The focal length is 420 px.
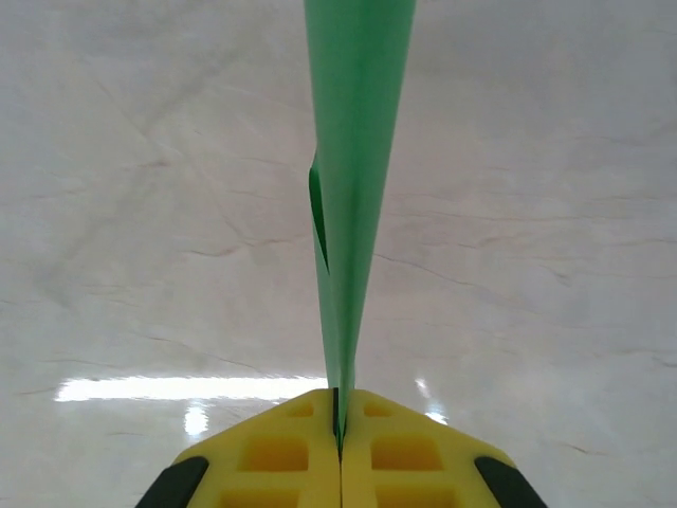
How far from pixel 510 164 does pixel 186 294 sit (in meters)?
0.19

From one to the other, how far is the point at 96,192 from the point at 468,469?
0.21 metres

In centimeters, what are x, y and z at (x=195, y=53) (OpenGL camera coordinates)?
(-6.7, 9.7, -19.9)

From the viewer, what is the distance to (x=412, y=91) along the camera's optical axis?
8.30 inches

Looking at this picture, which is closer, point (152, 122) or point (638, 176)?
point (152, 122)

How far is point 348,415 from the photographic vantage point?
7.6 cm

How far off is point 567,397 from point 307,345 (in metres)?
0.16

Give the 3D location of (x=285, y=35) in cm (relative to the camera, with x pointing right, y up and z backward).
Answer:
(-2.4, 10.7, -20.1)

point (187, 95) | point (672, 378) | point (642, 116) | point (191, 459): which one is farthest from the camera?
point (672, 378)

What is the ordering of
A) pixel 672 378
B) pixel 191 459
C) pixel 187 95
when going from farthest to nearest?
1. pixel 672 378
2. pixel 187 95
3. pixel 191 459

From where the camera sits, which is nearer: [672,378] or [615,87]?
[615,87]

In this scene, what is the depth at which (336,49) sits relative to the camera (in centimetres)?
20.2

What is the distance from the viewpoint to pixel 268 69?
7.99 inches

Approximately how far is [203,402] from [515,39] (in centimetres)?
25.4

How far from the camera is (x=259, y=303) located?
0.22 metres

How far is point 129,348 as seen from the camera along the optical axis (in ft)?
0.73

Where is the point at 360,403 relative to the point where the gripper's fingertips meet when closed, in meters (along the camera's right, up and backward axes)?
(0.004, 0.006, 0.011)

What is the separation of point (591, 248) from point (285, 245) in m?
0.17

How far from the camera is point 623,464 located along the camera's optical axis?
0.26 meters

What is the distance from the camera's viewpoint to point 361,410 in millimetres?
79

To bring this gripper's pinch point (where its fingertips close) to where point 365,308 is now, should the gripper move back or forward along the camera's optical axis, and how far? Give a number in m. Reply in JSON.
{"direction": "forward", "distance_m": 0.135}

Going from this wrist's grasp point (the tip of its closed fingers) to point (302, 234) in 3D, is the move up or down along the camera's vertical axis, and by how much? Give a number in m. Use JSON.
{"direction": "up", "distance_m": 0.046}

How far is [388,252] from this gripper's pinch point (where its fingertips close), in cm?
13.9

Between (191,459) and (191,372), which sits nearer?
(191,459)

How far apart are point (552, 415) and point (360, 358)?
0.13 meters

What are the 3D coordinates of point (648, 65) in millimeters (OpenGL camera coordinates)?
(167, 101, -219)

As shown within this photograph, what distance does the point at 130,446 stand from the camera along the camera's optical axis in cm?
23.1
